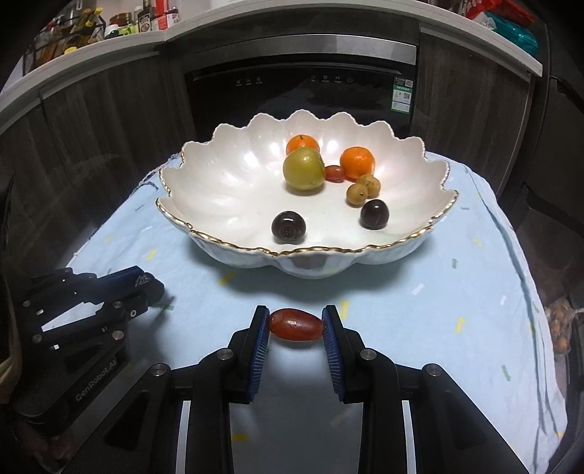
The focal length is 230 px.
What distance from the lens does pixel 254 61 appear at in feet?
1.24

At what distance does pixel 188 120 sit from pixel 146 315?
2.005 ft

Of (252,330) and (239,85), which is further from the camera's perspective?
(239,85)

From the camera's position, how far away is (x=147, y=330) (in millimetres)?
144

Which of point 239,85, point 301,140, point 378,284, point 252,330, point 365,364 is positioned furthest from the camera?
point 239,85

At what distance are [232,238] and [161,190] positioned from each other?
0.631ft

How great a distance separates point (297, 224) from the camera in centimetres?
18.1

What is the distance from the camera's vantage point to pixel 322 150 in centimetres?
29.3

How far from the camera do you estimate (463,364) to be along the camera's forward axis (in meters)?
0.11

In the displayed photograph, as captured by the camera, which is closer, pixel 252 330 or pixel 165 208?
pixel 252 330

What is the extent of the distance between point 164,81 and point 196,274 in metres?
0.60

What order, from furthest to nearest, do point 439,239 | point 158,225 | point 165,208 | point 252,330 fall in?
1. point 158,225
2. point 439,239
3. point 165,208
4. point 252,330

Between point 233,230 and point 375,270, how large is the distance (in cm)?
13.0

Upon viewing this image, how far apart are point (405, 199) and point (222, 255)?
0.19m

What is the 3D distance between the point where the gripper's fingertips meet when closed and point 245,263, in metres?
0.04

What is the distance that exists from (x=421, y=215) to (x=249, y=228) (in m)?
0.15

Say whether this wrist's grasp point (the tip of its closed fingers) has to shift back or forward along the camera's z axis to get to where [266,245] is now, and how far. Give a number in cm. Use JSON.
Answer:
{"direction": "forward", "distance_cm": 6.2}

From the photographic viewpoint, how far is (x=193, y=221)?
176mm

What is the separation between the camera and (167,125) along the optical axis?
487 mm

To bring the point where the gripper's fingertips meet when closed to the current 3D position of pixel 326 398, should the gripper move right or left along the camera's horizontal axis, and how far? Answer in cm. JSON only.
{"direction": "right", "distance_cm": 1.8}

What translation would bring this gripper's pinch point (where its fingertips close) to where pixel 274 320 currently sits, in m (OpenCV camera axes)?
(-0.012, 0.000, -0.016)

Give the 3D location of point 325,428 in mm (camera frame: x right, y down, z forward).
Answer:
(17, 103, 100)

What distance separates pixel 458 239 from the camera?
191 millimetres

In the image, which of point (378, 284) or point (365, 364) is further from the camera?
point (378, 284)

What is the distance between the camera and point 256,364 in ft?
0.25

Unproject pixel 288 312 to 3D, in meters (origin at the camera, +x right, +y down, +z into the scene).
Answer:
(-0.004, 0.032, 0.116)

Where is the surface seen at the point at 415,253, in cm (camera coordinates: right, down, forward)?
(11.0, 0.2, 18.4)
